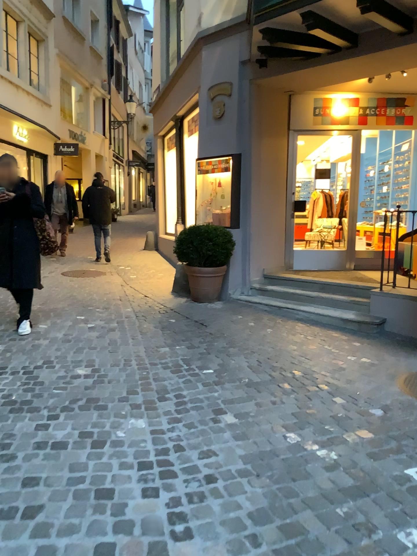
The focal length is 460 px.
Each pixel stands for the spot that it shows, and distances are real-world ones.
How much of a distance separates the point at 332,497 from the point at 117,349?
93.0 inches

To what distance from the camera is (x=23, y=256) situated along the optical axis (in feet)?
14.6

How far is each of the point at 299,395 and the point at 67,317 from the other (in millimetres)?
2808

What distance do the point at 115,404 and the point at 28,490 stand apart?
0.93 meters

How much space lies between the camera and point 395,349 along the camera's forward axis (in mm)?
4309

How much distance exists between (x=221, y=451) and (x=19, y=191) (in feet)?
10.7

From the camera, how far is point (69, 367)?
11.6 feet

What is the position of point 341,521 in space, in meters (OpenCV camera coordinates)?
(0.55, 1.03, 1.91)

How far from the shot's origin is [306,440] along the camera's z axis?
2.56 m

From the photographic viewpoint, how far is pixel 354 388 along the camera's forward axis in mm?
3316

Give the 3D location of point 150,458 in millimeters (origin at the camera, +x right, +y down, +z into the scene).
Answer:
(-292, 941, 2324)

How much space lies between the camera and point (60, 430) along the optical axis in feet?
8.46

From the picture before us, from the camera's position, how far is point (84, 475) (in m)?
2.15

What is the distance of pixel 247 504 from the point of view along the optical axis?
1.99 meters

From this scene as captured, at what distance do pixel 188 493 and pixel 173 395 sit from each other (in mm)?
1065

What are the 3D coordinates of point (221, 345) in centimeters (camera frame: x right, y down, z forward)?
(13, 68, 423)

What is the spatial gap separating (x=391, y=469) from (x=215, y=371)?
1542mm

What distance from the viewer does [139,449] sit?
2.40 meters
